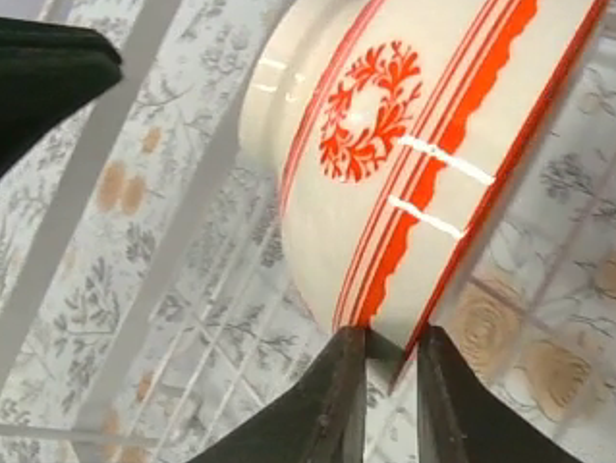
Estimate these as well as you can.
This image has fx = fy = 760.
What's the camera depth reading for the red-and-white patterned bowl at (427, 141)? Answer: Around 13.8 centimetres.
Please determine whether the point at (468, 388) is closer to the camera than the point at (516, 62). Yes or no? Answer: Yes.
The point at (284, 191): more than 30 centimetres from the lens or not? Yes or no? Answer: No.
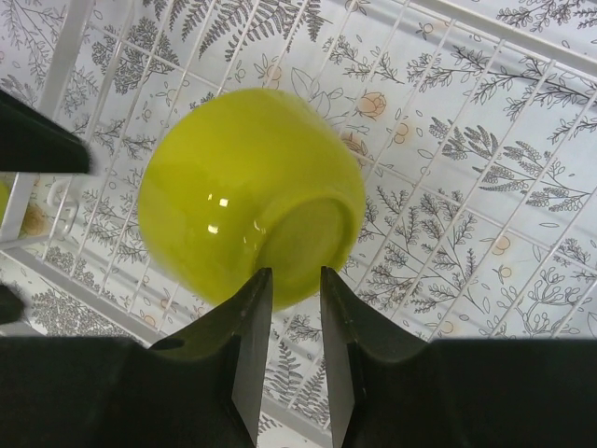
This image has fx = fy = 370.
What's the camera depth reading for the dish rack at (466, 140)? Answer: Around 23.7 centimetres.
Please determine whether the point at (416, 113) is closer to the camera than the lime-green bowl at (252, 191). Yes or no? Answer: No.
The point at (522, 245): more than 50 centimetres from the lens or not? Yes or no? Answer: No.
